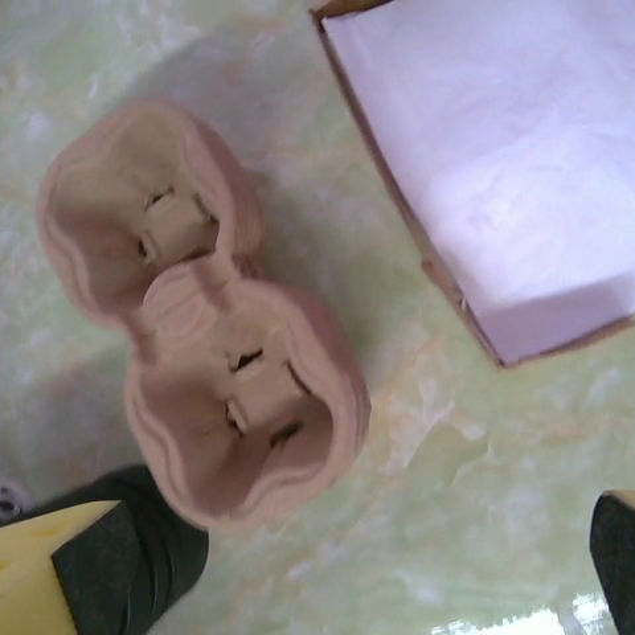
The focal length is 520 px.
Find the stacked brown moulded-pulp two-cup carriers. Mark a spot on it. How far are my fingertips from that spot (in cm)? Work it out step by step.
Where the fingertips would meet: at (362, 520), depth ≈ 9.3 cm
Stacked brown moulded-pulp two-cup carriers: at (204, 344), depth ≈ 25.2 cm
Forward = object depth - fingertip depth = 25.2 - 9.3 = 15.9 cm
Right of the fingertips ≈ -7.4 cm
Down from the fingertips ≈ -2.4 cm
Straight-line distance = √(forward² + right² + down²) = √(15.9² + (-7.4)² + (-2.4)²) = 17.7 cm
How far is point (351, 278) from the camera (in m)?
0.302
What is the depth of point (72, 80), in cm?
35.5
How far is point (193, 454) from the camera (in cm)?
25.0
